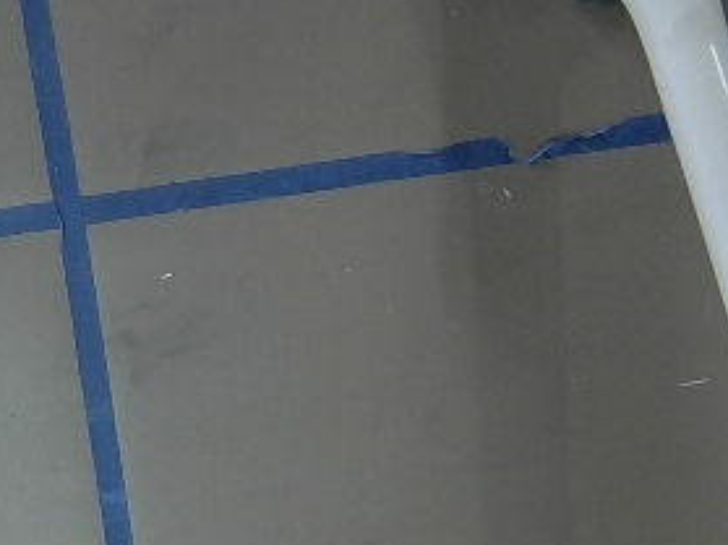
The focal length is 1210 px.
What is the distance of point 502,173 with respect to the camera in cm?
42.4

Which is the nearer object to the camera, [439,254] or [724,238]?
[724,238]

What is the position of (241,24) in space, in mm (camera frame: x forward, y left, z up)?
(411, 42, 84)

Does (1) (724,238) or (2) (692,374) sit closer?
(1) (724,238)

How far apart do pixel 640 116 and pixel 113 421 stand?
0.691 ft

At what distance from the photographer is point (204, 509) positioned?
429 millimetres

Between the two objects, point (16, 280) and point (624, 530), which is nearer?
point (16, 280)

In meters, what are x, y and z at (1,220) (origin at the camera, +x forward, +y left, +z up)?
(0.411, 0.126, 0.018)

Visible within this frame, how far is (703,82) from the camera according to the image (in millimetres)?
362

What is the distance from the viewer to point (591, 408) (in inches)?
17.16

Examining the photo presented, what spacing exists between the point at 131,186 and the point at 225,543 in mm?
133

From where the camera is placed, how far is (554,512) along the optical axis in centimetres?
43.9

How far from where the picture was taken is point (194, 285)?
0.419m

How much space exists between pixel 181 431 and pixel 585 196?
163 millimetres

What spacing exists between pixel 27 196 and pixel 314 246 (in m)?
0.102

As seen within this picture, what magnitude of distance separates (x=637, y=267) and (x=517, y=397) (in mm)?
61

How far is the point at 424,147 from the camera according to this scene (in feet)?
1.381

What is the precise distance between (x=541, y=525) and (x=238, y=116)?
0.181m

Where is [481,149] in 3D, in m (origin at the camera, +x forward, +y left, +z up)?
(0.423, -0.040, 0.042)

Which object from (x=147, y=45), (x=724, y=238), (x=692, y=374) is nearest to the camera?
(x=724, y=238)

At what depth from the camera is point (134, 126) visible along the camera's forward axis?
0.412m

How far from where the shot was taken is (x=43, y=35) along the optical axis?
40.6 cm

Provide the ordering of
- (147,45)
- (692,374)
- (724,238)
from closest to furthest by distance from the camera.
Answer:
(724,238)
(147,45)
(692,374)
